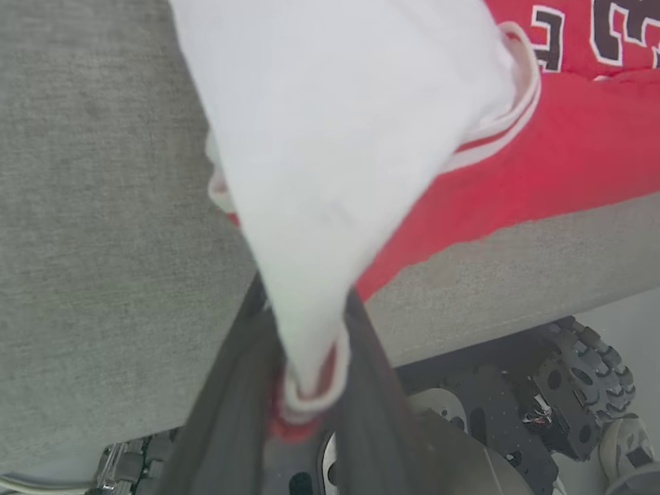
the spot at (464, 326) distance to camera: 22 centimeters
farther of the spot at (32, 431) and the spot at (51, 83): the spot at (32, 431)
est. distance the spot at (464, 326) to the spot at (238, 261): 13 centimeters
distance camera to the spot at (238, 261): 15 centimeters
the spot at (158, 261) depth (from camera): 14 centimeters
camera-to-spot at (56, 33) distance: 12 centimeters
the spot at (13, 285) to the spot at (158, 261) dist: 4 centimeters
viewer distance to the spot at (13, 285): 13 centimeters
